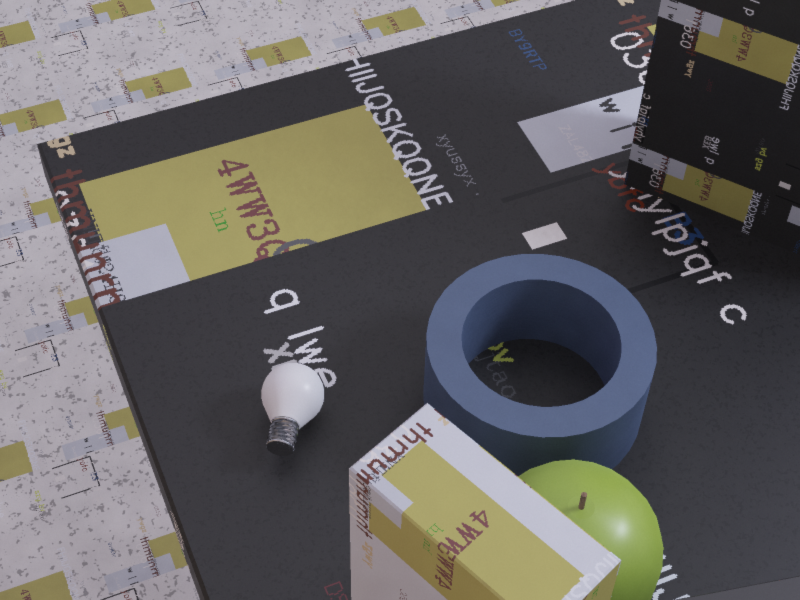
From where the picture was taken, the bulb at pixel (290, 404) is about 68 centimetres away.
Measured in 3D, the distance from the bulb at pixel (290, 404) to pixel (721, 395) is 22 centimetres.
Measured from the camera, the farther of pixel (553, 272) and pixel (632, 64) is pixel (632, 64).
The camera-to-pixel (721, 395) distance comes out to 72 centimetres.
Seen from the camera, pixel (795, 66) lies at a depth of 70 centimetres.
